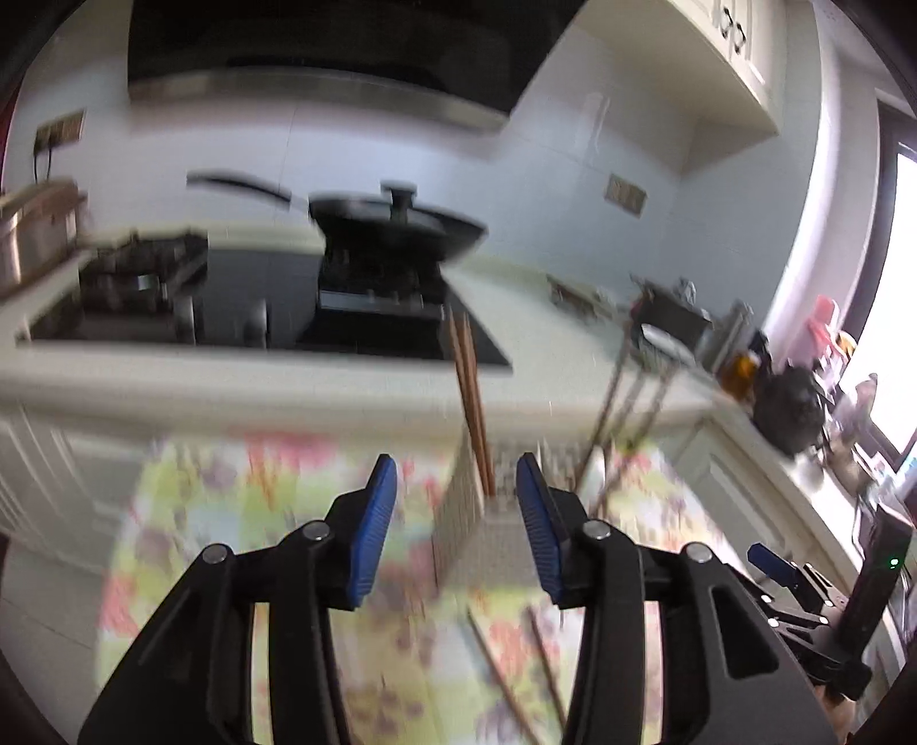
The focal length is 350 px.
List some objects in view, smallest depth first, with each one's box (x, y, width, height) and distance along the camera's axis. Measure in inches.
white utensil holder: [432, 430, 140, 160]; 9.3 in
black gas stove: [19, 233, 491, 134]; 16.6 in
black cooking pot: [187, 171, 300, 91]; 17.3 in
wall socket: [605, 174, 42, 43]; 36.9 in

